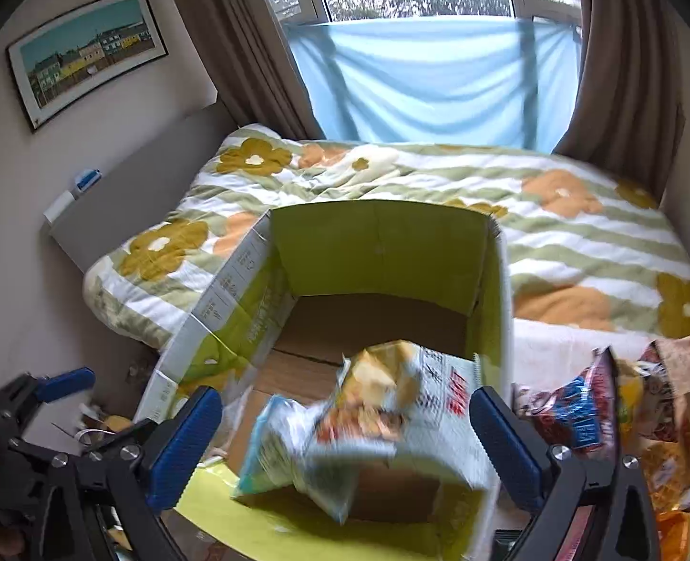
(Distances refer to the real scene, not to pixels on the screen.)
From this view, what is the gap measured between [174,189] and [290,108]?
62.7 cm

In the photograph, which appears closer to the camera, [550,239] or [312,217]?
[312,217]

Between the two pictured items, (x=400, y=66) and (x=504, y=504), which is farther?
(x=400, y=66)

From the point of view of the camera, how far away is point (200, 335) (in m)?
0.224

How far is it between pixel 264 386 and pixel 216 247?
55.3 cm

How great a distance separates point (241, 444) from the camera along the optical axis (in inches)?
9.31

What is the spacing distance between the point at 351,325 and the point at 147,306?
590mm

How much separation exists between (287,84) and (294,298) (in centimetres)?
117.7

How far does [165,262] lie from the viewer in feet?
2.242

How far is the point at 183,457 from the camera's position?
0.233 feet

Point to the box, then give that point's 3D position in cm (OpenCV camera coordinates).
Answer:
(382,248), at (3.8, -3.3, 29.5)

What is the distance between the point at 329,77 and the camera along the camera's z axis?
1.106 metres

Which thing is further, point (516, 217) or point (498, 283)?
point (516, 217)

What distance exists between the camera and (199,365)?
0.221 m

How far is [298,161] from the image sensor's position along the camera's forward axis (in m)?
1.026

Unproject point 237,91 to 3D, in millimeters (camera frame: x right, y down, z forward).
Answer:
(-493, -896, 1091)

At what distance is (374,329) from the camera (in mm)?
301

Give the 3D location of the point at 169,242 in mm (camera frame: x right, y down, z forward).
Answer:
(-508, -121, 734)
